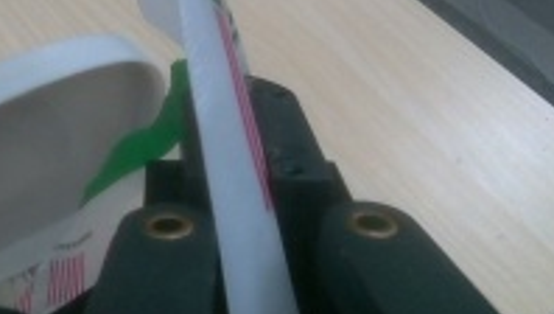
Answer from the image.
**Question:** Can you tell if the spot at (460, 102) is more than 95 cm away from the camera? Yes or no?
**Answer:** No

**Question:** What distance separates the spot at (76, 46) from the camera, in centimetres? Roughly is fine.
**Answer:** Around 14 cm.

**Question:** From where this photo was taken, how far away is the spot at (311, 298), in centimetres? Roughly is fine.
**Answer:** 7 cm from the camera.

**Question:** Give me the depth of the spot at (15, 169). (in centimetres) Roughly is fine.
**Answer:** Around 14 cm.

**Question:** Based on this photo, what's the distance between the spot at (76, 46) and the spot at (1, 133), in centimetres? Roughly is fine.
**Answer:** About 3 cm.

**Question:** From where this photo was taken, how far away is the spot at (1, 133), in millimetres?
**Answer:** Estimated at 128 mm.

